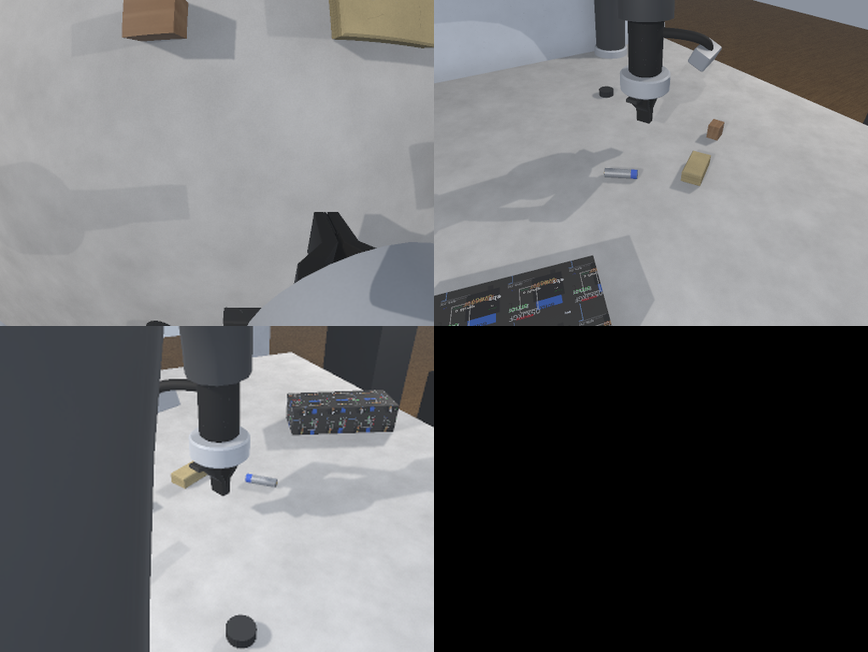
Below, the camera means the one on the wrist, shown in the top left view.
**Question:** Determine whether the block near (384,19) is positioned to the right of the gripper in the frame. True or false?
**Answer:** True

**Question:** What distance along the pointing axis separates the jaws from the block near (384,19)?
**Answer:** 24 mm

